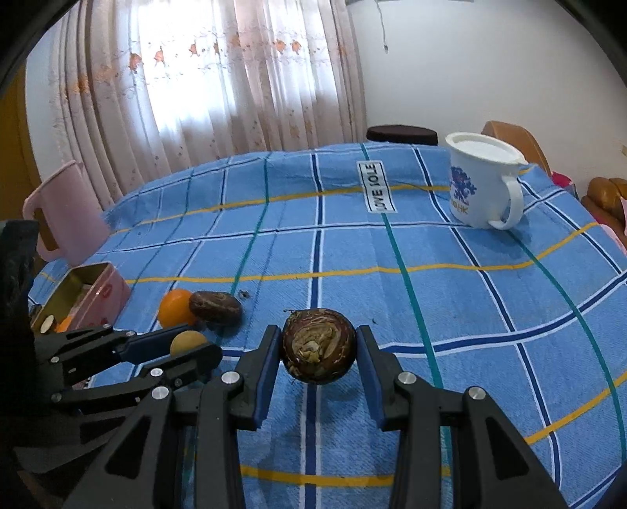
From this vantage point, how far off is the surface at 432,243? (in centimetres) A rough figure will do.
Depth: 22 centimetres.
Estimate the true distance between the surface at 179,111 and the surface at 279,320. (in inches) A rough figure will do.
That's roughly 51 inches.
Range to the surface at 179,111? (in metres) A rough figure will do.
The depth is 0.88 metres.
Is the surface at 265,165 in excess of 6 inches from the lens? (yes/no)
yes
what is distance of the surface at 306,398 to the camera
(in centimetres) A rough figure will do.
Looks like 13 centimetres.
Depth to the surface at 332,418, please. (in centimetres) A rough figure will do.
Estimated at 12 centimetres.
